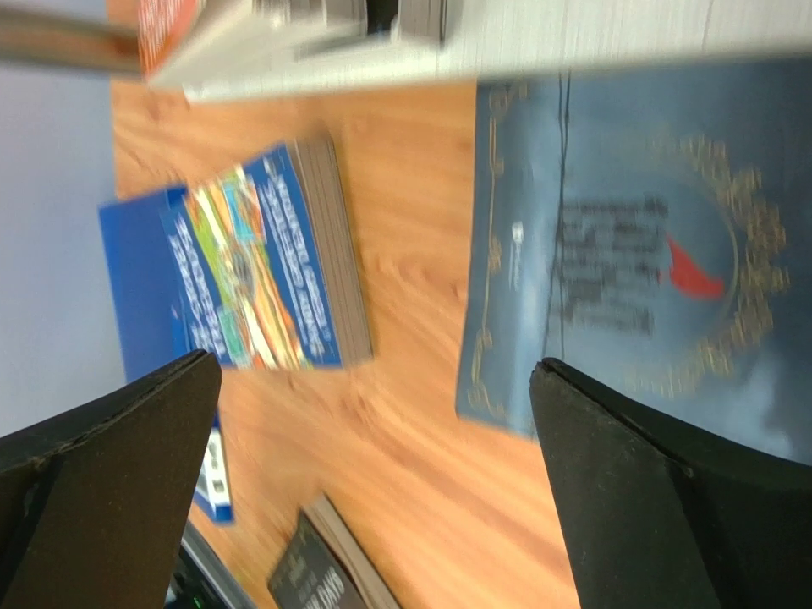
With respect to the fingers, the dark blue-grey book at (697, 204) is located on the right.
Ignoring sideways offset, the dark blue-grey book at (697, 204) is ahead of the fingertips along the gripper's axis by 51 mm.
